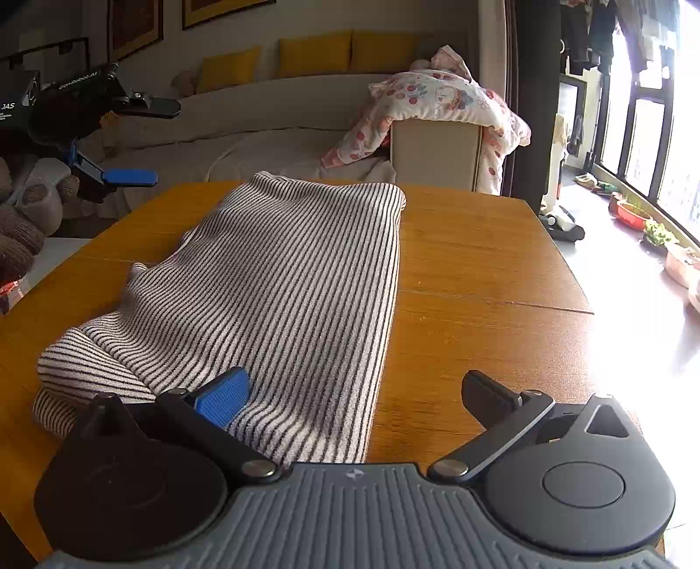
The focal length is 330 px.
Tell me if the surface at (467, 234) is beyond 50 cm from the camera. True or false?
false
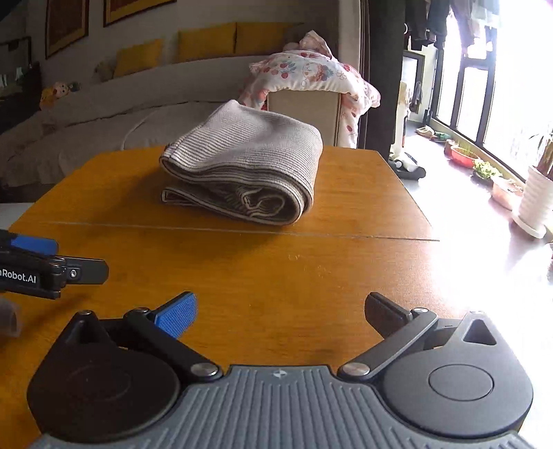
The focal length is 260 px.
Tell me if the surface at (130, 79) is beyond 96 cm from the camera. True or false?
true
